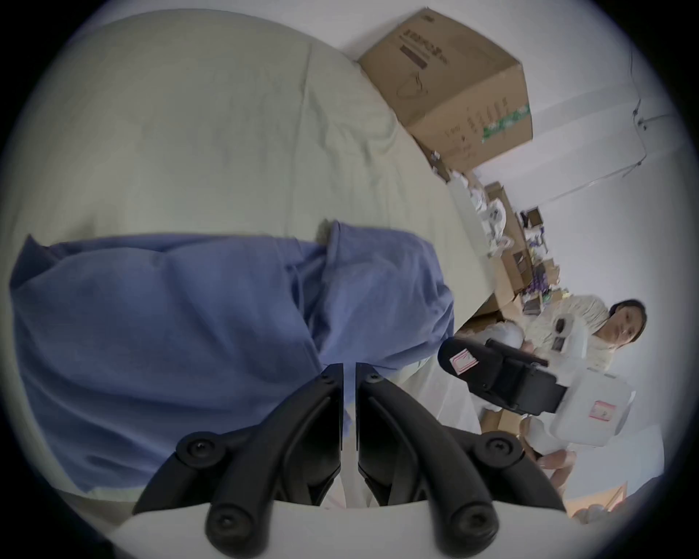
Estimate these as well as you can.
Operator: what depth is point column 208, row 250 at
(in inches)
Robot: around 4.6 in
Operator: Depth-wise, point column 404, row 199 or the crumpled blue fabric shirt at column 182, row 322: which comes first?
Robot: the crumpled blue fabric shirt at column 182, row 322
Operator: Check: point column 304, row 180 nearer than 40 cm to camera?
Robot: yes
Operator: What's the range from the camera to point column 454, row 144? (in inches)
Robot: around 25.6 in
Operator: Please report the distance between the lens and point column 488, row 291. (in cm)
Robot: around 63.1 cm
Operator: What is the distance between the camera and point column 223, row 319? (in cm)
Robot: around 11.6 cm
